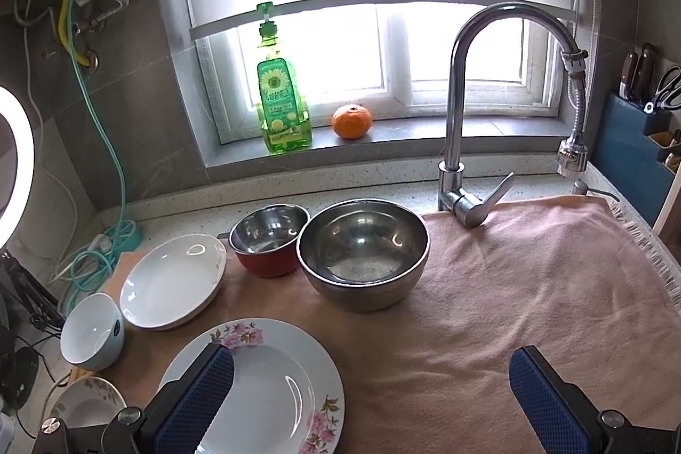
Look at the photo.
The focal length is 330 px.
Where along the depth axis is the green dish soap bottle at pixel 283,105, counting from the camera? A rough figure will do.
20 inches
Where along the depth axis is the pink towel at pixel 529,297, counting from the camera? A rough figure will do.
14 inches
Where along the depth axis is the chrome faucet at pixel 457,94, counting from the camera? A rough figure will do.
15 inches
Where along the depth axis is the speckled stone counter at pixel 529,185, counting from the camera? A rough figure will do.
24 inches
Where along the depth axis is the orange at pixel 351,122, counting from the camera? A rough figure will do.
22 inches
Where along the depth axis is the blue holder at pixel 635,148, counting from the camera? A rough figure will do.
18 inches
